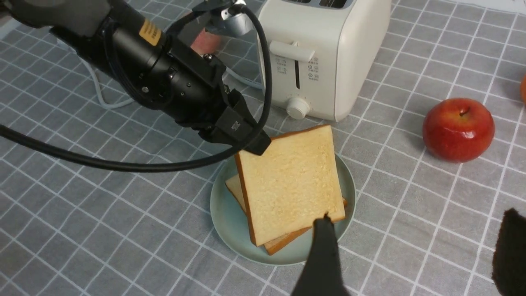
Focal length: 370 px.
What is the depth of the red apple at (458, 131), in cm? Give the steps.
Actual span ≈ 7.8 cm
Edge pixels: (458, 98), (458, 162)
Span in pixels = 162 - 98 = 64 px
Depth = focal length · actual span / span in pixels = 370 · 7.8 / 64 = 45.1 cm
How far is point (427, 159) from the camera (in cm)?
49.4
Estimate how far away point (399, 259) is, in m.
0.42
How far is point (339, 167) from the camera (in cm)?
49.3
